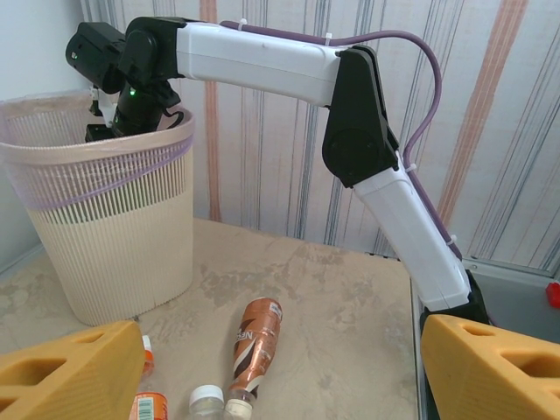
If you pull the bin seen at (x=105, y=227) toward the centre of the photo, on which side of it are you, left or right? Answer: right
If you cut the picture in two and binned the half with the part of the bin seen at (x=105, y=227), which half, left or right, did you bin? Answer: left
